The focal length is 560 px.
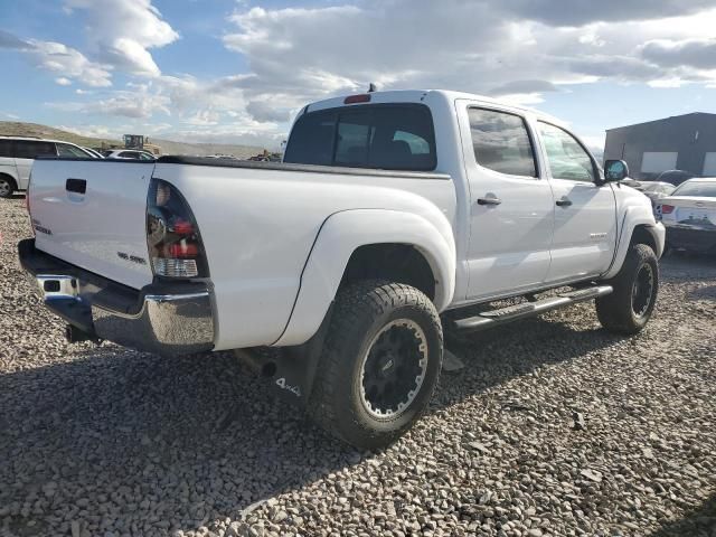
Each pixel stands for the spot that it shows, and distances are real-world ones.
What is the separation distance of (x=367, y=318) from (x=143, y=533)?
4.46ft

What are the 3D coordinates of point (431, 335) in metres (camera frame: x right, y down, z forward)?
(0.42, 0.38, 3.18)

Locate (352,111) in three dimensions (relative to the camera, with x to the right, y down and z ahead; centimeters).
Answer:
(-4, -114, 407)

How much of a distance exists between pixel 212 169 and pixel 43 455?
5.82ft

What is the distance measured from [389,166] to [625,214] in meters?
2.67

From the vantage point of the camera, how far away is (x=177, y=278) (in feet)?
7.52

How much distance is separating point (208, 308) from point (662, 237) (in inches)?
205

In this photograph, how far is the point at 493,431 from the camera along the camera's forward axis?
3.40m

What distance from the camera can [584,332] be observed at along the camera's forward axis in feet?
18.4

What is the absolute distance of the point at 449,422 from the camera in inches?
137

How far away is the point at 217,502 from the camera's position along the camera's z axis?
2576mm

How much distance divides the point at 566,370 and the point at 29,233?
32.5 feet

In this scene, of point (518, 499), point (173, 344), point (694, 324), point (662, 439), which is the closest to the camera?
point (173, 344)

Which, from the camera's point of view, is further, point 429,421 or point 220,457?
point 429,421

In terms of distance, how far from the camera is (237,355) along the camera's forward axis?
296 cm

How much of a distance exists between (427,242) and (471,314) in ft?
3.32

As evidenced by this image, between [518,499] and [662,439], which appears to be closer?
[518,499]

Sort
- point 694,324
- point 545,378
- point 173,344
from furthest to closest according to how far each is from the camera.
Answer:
point 694,324 → point 545,378 → point 173,344

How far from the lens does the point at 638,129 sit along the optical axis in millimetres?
41656

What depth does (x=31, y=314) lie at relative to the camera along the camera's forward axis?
204 inches

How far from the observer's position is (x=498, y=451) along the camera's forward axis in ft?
10.4

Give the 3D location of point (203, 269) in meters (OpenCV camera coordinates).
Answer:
(-0.63, 0.00, 2.29)

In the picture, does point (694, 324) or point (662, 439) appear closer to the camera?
point (662, 439)
